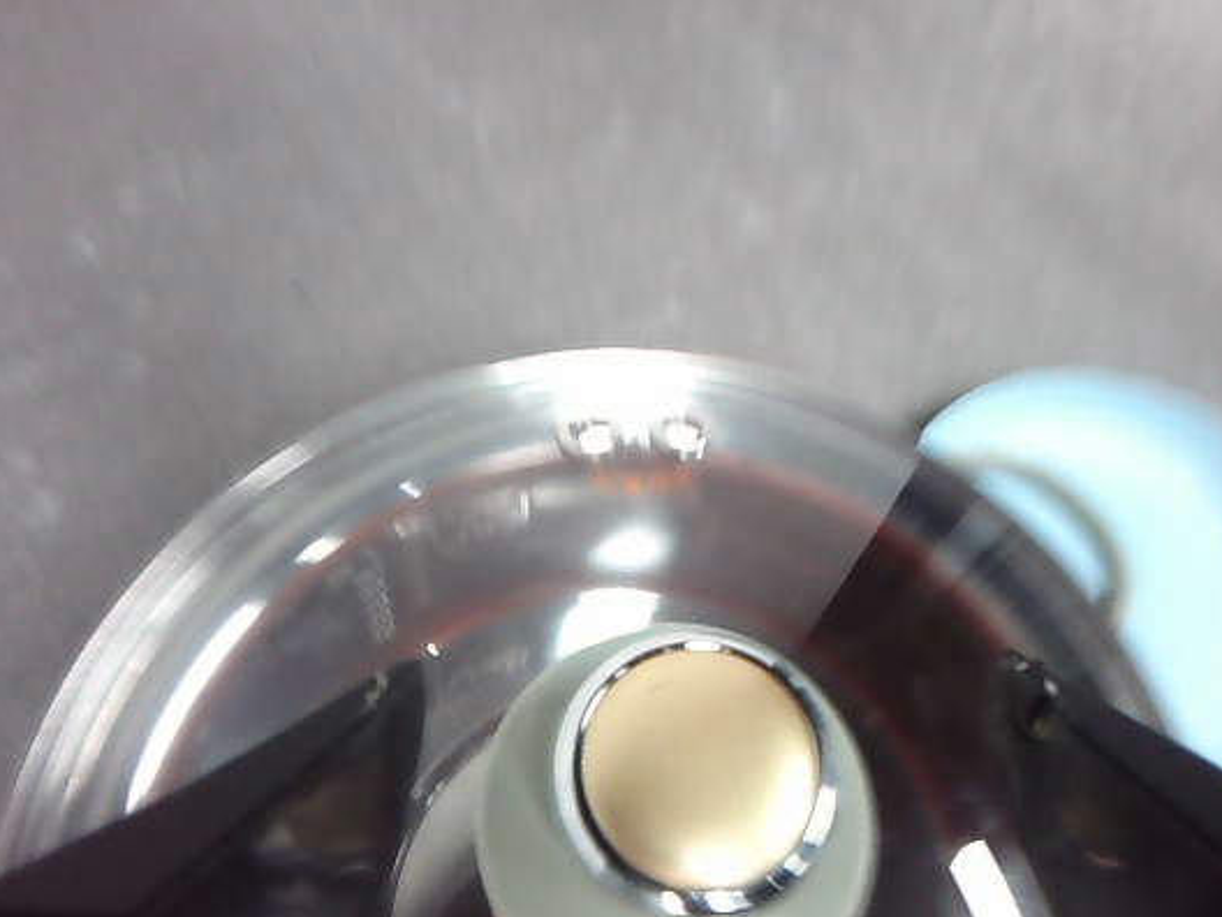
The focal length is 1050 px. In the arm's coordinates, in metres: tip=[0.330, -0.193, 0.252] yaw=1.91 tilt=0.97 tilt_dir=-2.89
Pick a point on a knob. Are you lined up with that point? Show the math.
Knob: at (695, 767)
Going straight down, the gripper lands at: (679, 847)
Error right in the image ≈ 0.002 m
Error up in the image ≈ 0.013 m
Image right, in the arm's axes = (cos(yaw), sin(yaw)) = (cos(1.91), sin(1.91)) = (-0.333, 0.943)
Image up, in the arm's axes = (-sin(yaw), cos(yaw)) = (-0.943, -0.333)
Move = error right * image right + error up * image up = 0.002 * (-0.333, 0.943) + 0.013 * (-0.943, -0.333) = (-0.013, -0.002) m
Target = tip + move = (0.330, -0.193) + (-0.013, -0.002) = (0.317, -0.195) m
Length of the move = sqrt((-0.013)^2 + (-0.002)^2) = 0.013 m
Lined up (within 0.02 m)? 0.013 < 0.02, so yes
